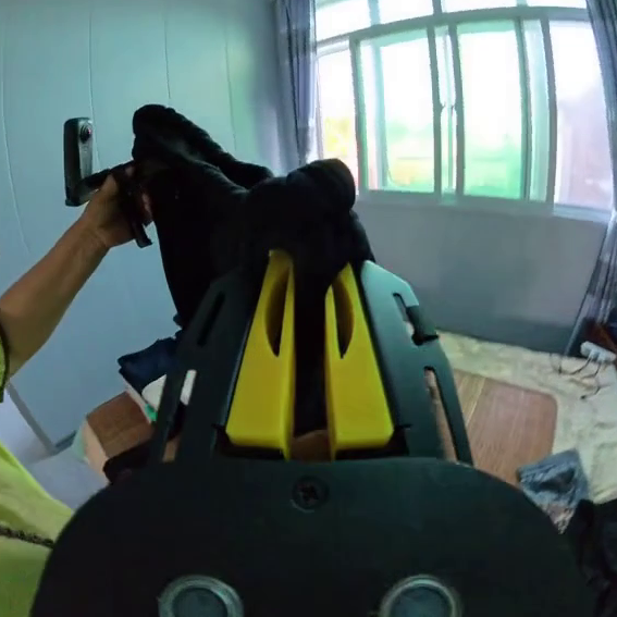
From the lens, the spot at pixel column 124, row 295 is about 1.67 m away.
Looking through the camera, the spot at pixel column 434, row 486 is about 0.05 m away.
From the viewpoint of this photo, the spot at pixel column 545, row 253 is 1.47 m away.
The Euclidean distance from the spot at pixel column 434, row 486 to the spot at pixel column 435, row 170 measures 2.11 m.
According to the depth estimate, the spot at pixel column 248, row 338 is 0.08 m from the camera.
